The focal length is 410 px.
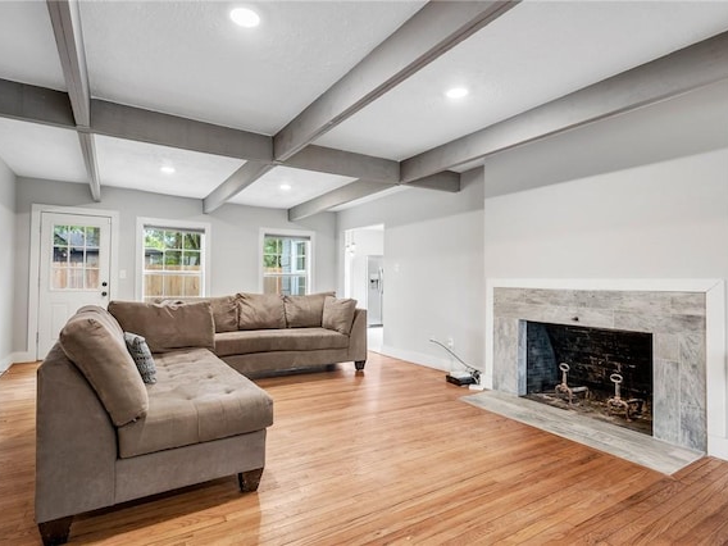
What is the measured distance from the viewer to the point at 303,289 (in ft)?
26.0

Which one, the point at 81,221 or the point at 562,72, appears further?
the point at 81,221

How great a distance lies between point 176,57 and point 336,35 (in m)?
1.02

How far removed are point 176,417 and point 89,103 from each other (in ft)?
7.73

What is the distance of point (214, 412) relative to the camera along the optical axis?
6.87ft

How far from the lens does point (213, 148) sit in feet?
11.7

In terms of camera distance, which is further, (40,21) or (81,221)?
(81,221)

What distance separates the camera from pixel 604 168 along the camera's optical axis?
131 inches

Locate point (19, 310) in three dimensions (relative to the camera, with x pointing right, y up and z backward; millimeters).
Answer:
(-4558, -501, -5413)

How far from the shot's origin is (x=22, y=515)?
196cm

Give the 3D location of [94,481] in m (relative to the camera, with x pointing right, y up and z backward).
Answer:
(-1.19, -0.92, -1.81)

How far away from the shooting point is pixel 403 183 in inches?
183

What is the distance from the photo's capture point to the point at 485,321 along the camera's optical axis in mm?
4656

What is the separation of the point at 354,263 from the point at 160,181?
508 centimetres

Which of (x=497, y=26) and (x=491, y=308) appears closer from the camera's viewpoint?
(x=497, y=26)

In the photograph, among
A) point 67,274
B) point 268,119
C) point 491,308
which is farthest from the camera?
point 67,274

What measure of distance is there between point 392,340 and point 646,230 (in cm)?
389

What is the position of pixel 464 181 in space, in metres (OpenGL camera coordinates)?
(1.24, 1.13, -5.04)

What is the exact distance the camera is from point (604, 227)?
131 inches

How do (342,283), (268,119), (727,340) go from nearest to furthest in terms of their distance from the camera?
(727,340) → (268,119) → (342,283)

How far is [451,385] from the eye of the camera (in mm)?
4479

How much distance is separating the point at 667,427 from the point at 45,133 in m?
5.74

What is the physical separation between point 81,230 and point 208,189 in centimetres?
188
